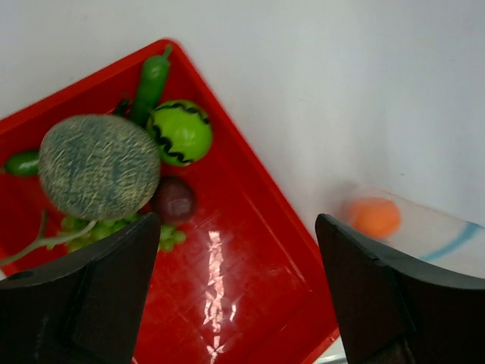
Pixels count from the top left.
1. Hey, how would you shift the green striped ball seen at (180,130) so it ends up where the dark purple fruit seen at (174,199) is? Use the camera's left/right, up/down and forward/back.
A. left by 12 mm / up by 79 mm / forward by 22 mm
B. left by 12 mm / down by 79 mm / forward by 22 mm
B
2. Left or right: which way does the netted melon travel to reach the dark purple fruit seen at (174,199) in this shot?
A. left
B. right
B
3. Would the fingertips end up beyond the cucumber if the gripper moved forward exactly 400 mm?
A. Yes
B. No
A
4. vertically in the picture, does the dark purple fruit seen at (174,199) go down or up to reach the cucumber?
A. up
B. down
A
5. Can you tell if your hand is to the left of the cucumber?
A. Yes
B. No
B
